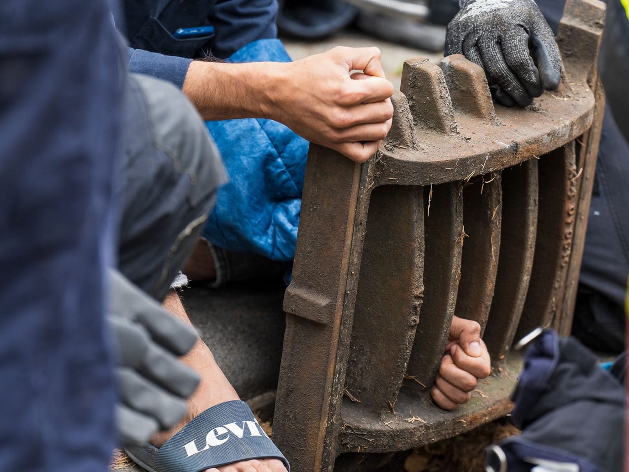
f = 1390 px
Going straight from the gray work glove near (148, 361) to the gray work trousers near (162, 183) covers 15.8 centimetres.
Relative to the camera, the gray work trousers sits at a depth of 117.7 centimetres.
